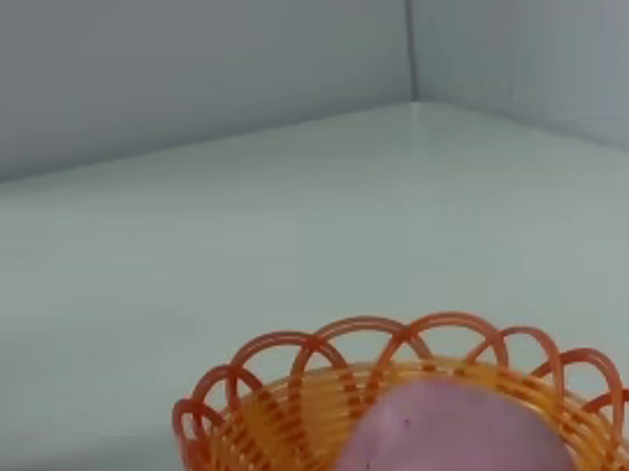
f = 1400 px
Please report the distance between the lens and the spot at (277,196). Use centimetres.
approx. 81.2 centimetres

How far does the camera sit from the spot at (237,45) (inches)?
approx. 38.6 inches

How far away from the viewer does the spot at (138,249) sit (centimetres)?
approx. 73.3 centimetres

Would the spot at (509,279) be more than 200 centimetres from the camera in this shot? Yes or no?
no

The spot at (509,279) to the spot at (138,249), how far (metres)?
approx. 0.208 metres

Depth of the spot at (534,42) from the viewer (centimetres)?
approx. 89.5 centimetres

